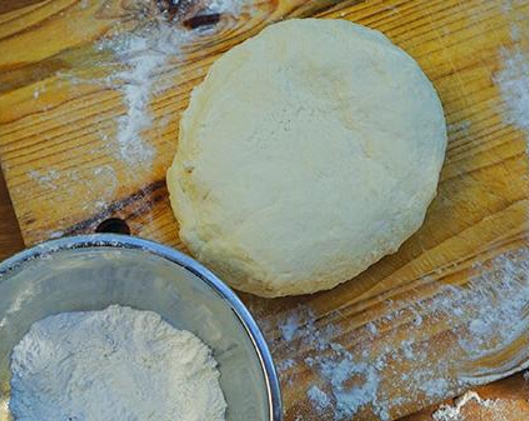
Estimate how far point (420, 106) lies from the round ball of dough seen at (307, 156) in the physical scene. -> 0.087 m
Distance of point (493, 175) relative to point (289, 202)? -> 0.169 m
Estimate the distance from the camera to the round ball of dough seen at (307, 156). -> 0.890 m
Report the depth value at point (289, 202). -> 0.883 m
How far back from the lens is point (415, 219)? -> 0.913 m
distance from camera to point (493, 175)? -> 0.962 m
